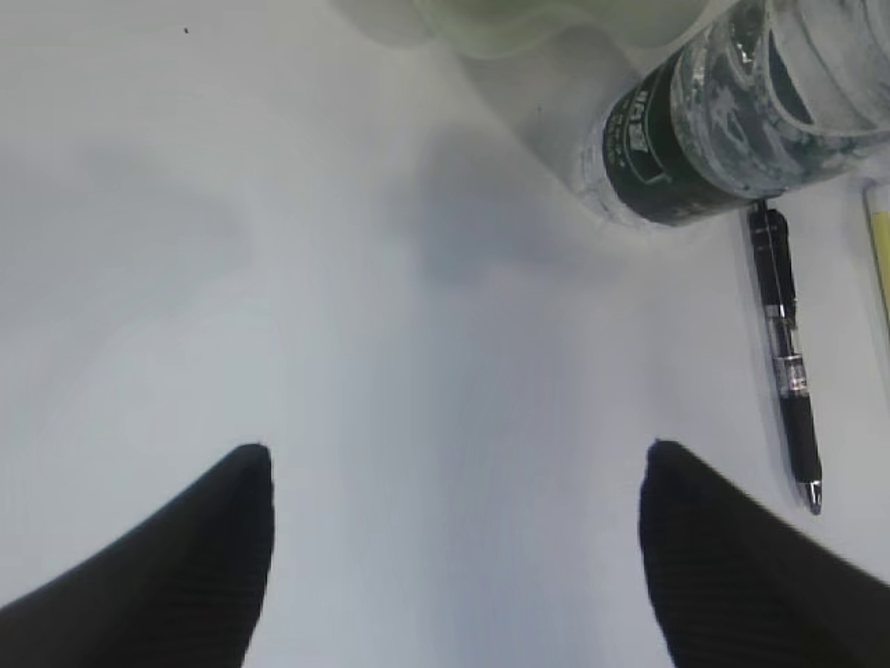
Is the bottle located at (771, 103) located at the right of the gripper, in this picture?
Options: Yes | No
Yes
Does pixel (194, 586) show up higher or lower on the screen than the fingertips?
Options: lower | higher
lower
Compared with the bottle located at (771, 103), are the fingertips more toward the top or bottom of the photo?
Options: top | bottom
bottom
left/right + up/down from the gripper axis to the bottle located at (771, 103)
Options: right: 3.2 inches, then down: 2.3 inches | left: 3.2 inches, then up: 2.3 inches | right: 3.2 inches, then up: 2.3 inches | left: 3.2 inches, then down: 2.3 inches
right: 3.2 inches, then up: 2.3 inches
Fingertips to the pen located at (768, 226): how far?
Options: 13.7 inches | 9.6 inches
9.6 inches
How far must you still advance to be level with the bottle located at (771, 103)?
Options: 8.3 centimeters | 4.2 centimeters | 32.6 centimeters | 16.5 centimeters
8.3 centimeters
